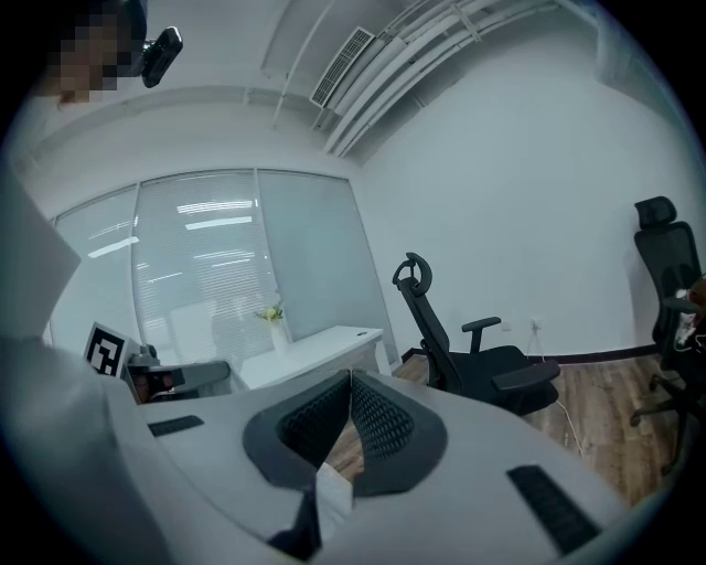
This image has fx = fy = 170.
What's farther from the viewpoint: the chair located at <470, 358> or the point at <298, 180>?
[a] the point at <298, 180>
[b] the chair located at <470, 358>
[a] the point at <298, 180>
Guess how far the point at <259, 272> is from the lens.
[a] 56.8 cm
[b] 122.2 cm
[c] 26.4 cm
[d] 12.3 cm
[b] 122.2 cm
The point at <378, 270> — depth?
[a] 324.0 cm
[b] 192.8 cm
[b] 192.8 cm
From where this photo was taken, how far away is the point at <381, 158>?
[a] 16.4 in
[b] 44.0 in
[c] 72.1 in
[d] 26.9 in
[c] 72.1 in
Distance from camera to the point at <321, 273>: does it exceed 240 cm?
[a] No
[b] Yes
[a] No
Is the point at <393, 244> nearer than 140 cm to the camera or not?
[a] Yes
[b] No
[b] No
